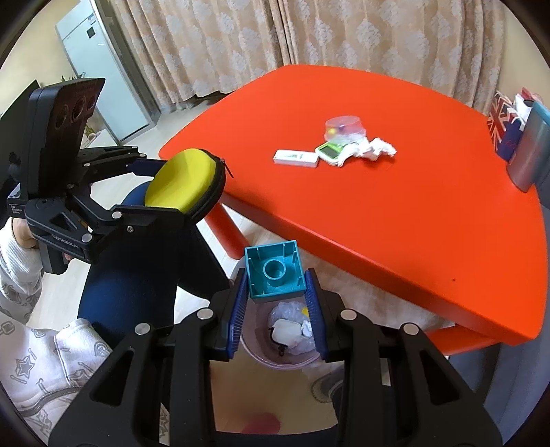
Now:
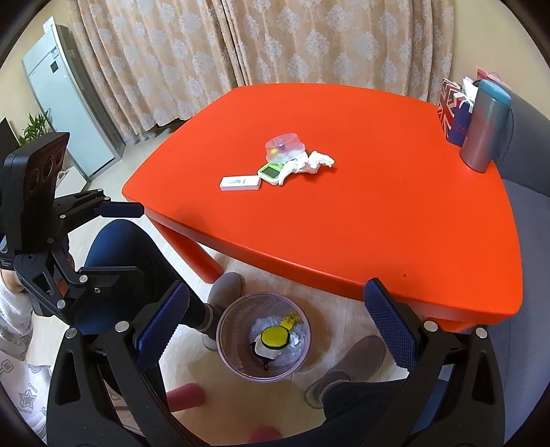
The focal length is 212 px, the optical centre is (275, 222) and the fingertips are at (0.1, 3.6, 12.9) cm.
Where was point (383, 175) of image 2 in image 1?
[438, 175]
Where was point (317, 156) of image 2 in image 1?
[380, 143]
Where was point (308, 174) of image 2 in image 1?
[368, 161]
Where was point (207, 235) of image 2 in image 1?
[254, 206]
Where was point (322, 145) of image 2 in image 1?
[381, 134]
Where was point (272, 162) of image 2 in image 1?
[330, 141]
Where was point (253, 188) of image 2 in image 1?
[310, 165]
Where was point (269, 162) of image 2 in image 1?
[328, 142]
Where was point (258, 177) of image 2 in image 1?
[316, 155]
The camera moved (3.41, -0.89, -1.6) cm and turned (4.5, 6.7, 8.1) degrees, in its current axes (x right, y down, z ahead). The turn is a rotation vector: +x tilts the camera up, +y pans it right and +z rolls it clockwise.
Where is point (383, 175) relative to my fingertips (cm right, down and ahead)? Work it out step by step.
In image 1: (438, 175)
Lens distortion: too large to triangulate
Depth ~ 26.1 cm
Right of the camera ~ 15.0 cm
Down from the camera ~ -6.6 cm
From the fingertips = (right, down, depth) - fingertips = (15.0, -6.6, 26.1) - (0.1, 3.6, 12.9) = (14.9, -10.2, 13.2) cm
Would the fingertips close on that exact spot? no
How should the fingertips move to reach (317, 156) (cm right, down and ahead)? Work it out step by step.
In image 1: (380, 143)
Lens distortion: too large to triangulate
Depth ~ 26.5 cm
Right of the camera ~ 5.5 cm
Down from the camera ~ -8.7 cm
From the fingertips = (right, down, depth) - fingertips = (5.5, -8.7, 26.5) - (0.1, 3.6, 12.9) = (5.4, -12.3, 13.6) cm
Would the fingertips close on that exact spot? no
